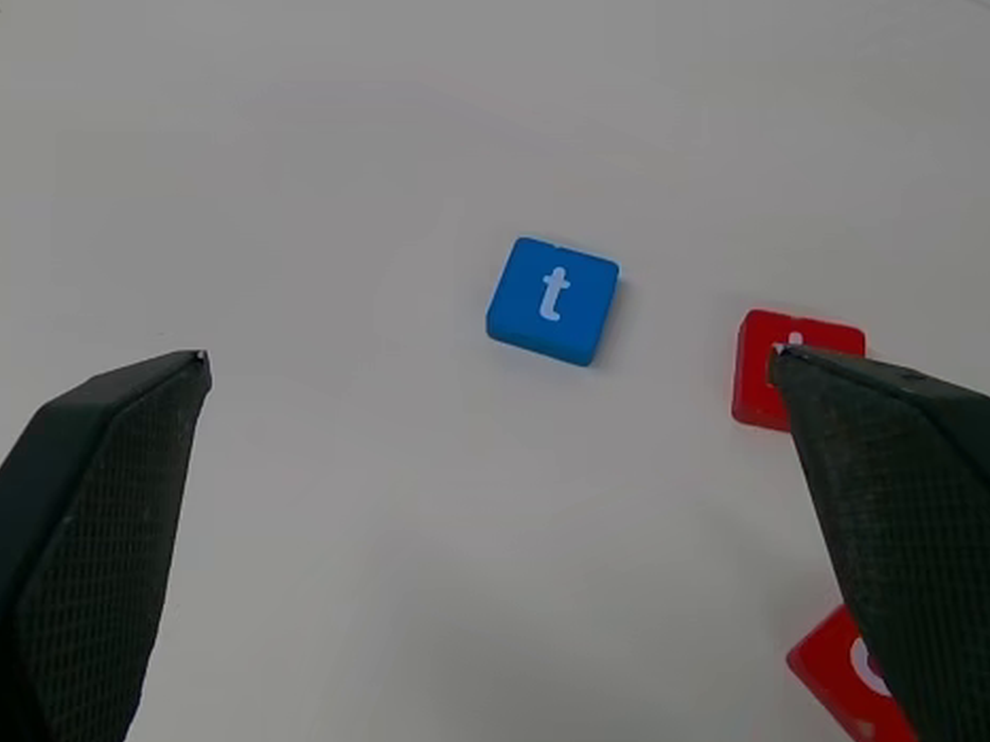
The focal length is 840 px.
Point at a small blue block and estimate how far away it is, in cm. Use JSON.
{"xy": [552, 299], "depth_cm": 22.7}
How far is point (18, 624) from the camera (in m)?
0.057
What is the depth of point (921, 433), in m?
0.074
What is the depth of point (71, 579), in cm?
6.4
